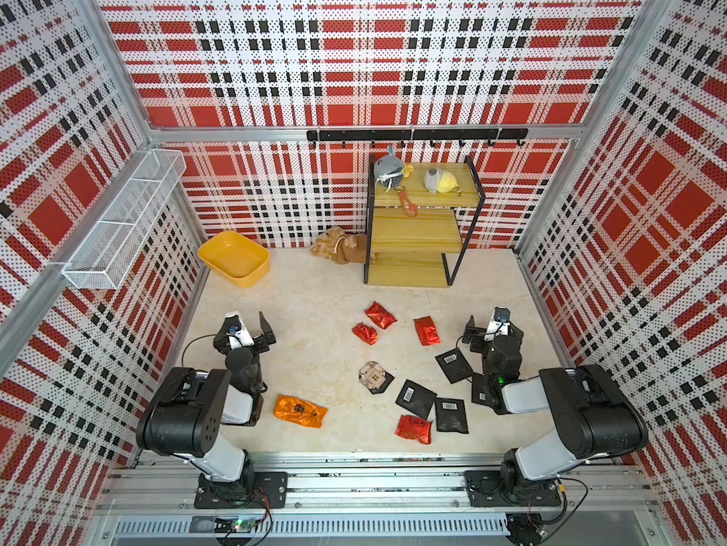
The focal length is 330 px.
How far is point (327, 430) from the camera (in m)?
0.845
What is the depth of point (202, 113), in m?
0.891
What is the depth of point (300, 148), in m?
0.979
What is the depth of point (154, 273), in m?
0.966
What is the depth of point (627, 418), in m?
0.459
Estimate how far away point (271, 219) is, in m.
1.201
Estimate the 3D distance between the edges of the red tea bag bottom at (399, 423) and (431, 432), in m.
0.082
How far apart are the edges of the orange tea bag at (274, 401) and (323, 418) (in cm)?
13.7
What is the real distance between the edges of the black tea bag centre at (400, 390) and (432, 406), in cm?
9.2
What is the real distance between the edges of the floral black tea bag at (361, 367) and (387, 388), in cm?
8.9
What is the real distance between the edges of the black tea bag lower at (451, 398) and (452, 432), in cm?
8.1
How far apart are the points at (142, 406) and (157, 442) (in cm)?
55.5
